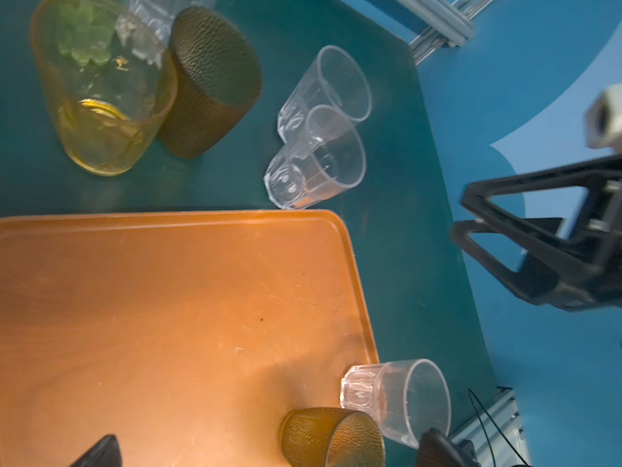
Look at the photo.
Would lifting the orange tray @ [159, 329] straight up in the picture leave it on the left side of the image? yes
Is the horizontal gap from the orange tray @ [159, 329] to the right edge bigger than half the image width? yes
